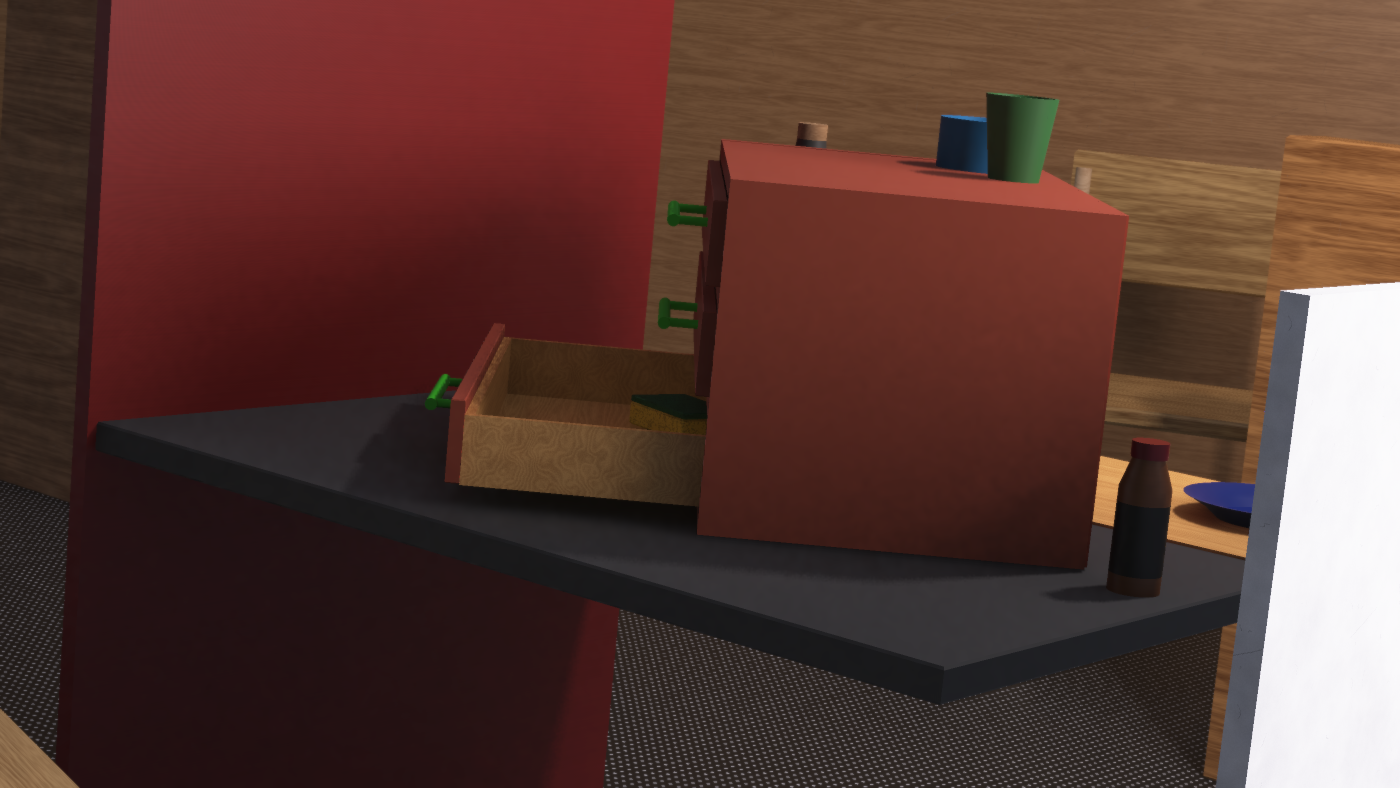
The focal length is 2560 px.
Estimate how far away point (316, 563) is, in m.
2.572
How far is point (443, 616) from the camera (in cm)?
272.8
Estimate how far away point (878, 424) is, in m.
2.068
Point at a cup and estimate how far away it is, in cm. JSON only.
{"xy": [1018, 135], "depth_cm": 231.3}
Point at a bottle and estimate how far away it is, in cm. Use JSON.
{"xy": [1141, 521], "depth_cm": 200.9}
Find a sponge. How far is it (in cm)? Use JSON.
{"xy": [669, 413], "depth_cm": 238.8}
